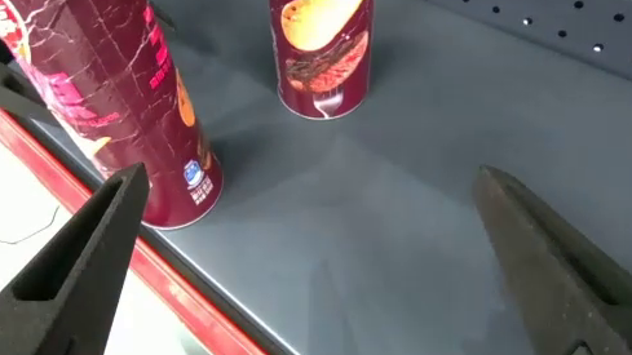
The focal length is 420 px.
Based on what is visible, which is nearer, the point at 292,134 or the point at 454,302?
the point at 454,302

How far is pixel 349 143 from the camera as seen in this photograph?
0.950 feet

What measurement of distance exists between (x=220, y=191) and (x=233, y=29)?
0.16 metres

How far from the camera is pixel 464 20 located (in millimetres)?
352

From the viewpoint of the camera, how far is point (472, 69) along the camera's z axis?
32.3 centimetres

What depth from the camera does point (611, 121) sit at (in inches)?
11.64

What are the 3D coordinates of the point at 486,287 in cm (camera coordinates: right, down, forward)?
(9.0, 5.9, 23.5)

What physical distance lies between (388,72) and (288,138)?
0.305ft

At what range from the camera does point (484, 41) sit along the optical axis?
0.34 metres

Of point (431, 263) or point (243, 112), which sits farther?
point (243, 112)

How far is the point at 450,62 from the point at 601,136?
0.11m

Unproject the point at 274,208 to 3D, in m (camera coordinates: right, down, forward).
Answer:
(-0.026, 0.019, 0.263)

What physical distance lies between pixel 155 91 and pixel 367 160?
0.499 ft

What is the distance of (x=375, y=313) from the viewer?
0.745 ft

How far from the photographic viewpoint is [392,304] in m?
0.23

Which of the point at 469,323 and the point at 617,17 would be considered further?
the point at 617,17

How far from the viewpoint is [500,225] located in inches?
4.22

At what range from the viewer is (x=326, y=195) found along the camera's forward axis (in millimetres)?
268

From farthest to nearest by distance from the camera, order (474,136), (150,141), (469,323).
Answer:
(474,136) → (469,323) → (150,141)

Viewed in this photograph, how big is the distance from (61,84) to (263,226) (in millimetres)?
143

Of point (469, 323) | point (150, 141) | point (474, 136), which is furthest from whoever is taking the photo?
point (474, 136)

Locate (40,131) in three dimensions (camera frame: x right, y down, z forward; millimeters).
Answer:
(-212, -36, 310)

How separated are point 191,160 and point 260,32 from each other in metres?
0.18
